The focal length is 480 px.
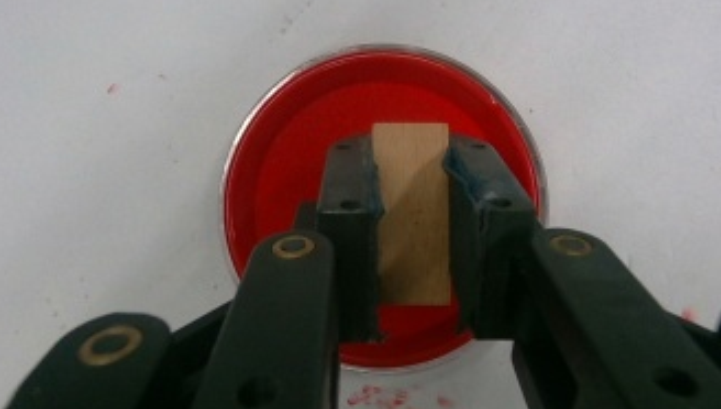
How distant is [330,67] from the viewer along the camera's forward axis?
0.12 meters

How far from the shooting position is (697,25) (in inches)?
4.69

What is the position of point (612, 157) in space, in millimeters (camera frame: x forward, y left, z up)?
(121, -66, 12)

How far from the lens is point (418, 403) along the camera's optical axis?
0.13m

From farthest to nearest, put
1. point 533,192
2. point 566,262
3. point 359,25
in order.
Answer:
point 359,25
point 533,192
point 566,262

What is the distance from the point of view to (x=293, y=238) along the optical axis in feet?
0.27

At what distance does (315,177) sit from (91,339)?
0.07 meters

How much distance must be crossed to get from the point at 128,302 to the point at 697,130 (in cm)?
16.1

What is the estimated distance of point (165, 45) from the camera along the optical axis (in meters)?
0.14

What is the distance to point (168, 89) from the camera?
13.9 cm

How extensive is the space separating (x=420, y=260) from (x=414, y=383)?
0.04 metres

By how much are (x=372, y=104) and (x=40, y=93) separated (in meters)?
0.10

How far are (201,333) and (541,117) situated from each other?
0.10 metres

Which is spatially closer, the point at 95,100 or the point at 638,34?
the point at 638,34

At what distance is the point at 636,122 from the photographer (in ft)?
0.40

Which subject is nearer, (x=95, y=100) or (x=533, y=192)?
(x=533, y=192)

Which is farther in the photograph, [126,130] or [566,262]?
[126,130]

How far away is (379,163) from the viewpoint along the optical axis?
10.1 centimetres

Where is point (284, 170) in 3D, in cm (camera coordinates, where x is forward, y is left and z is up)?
(12.0, 1.9, 0.8)

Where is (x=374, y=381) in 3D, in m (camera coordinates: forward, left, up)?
(0.128, -0.004, -0.048)

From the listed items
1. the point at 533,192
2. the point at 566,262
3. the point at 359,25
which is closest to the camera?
the point at 566,262

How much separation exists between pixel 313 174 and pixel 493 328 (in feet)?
0.19

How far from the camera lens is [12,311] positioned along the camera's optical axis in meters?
0.14
